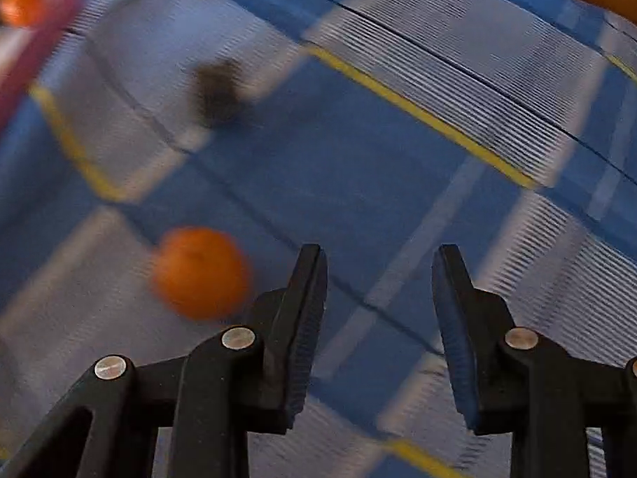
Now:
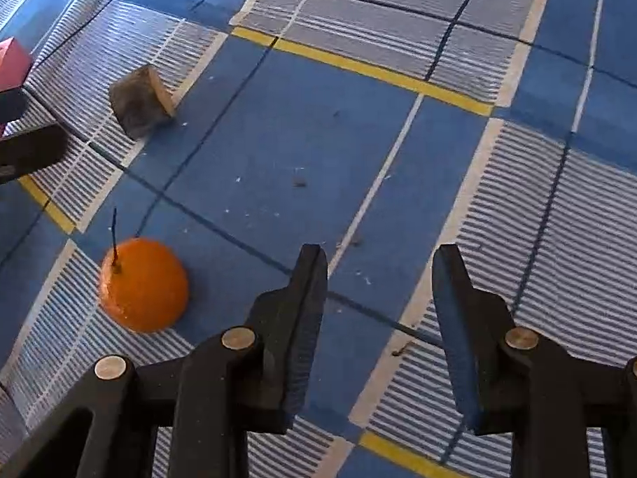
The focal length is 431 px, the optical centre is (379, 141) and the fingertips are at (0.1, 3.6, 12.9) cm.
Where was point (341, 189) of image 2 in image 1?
[396, 223]
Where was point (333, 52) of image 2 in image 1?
[400, 95]
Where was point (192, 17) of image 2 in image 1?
[269, 21]
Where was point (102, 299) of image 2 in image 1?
[139, 276]
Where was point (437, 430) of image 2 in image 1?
[454, 440]
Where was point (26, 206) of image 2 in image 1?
[61, 161]
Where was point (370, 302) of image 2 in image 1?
[410, 325]
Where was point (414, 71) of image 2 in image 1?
[470, 132]
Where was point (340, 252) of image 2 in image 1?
[386, 278]
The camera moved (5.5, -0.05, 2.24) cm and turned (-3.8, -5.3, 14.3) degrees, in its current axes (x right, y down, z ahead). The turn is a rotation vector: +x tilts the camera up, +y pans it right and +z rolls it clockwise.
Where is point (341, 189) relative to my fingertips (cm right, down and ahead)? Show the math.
In image 1: (396, 223)
Lens distortion: small
Corrected for the turn = (396, 223) rotated by (3.8, 5.3, -14.3) degrees = (452, 183)
Disparity in x = 452 - 341 = 111 px
Pixels from centre = 452 - 379 = 73 px
Depth = (focal length * move right - pixels from centre * move ahead) / disparity = (431 * 5.5 - 73 * 2.24) / 111 = (2370.5 - 163.52) / 111 = 2206.98 / 111 = 19.9 cm
Right of the camera = (x - centre x) * depth / focal length = (341 - 379) * 19.9 / 431 = -1.8 cm
Down from the camera = (y - centre y) * depth / focal length = (189 - 141) * 19.9 / 431 = 2.2 cm
Offset = (right, down, depth) - fingertips = (-1.8, 2.2, 19.9) - (0.1, 3.6, 12.9) = (-1.9, -1.4, 7.0) cm
If I closed now, would that point be between the fingertips? no
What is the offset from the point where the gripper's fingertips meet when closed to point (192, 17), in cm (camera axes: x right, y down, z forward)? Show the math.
In image 1: (269, 21)
Lens distortion: too large to triangulate
Estimated depth: about 26.6 cm
Right of the camera: about -12.7 cm
Down from the camera: about -8.5 cm
Offset = (right, down, depth) - fingertips = (-12.7, -8.5, 26.6) - (0.1, 3.6, 12.9) = (-12.8, -12.1, 13.7) cm
If I closed now, would that point be between the fingertips? no
